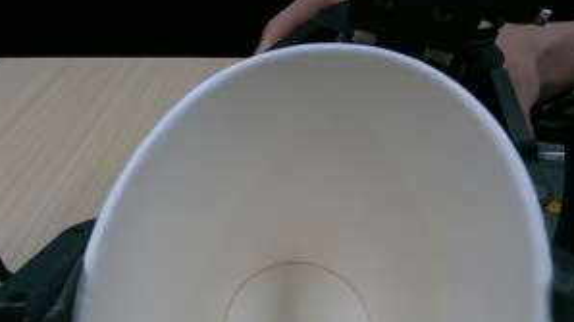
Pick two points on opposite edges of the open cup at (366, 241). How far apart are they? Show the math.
True size ≈ 7.6 cm
Opposite edges: (91, 241), (547, 241)
Apparent size = 547 - 91 = 456 px
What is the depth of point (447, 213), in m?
0.08
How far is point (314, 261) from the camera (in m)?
0.13
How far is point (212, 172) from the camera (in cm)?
9.2
